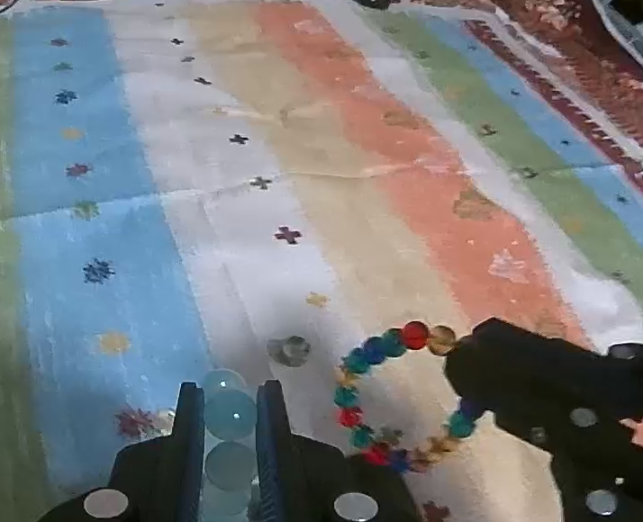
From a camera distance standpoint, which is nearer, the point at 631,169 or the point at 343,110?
the point at 343,110

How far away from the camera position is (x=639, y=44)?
1.043m

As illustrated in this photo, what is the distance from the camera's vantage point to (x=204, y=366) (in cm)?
33.5

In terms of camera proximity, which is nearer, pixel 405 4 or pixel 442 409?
pixel 442 409

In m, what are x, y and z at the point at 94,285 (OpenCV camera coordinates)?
(-0.153, 0.017, 0.353)

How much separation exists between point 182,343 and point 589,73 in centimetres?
93.0

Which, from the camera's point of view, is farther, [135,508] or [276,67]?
[276,67]

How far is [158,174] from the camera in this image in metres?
0.441

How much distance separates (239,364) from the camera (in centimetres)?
34.1

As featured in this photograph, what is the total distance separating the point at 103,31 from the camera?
59.1 cm

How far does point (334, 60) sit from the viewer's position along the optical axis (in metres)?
0.656

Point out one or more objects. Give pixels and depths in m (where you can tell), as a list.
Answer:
- small silver ring (294,349)
- pale blue bead bracelet (230,418)
- striped bedspread (76,232): 0.379 m

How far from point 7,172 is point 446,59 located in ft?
2.005

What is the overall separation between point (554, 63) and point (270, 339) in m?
0.830

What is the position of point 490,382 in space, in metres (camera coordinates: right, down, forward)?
(0.049, 0.034, 0.152)

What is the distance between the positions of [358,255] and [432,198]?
0.388ft

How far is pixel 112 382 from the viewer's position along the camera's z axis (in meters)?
0.309

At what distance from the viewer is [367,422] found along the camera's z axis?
0.331 metres
